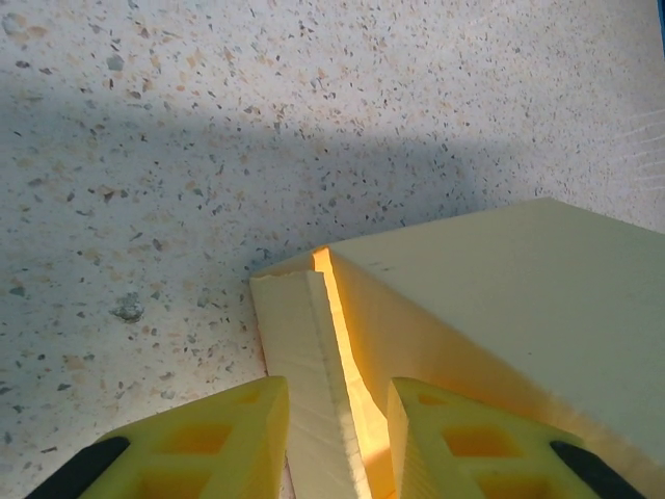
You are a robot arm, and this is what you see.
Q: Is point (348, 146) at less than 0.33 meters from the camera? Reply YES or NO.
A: YES
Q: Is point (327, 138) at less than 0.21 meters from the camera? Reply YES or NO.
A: YES
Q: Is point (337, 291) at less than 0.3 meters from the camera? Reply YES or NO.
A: YES
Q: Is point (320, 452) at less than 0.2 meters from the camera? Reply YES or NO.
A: YES
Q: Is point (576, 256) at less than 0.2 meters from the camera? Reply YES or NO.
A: YES
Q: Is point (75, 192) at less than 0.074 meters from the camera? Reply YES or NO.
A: NO
